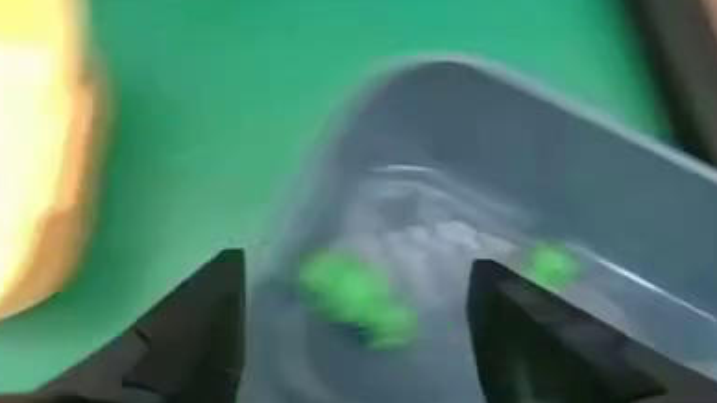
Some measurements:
Q: What distance separates the blue bin near x=577, y=235 from the camera, in mm?
A: 197
Q: How far left or right of the fingertips is the blue bin near x=577, y=235, in mm? Count right as positive.
A: 78
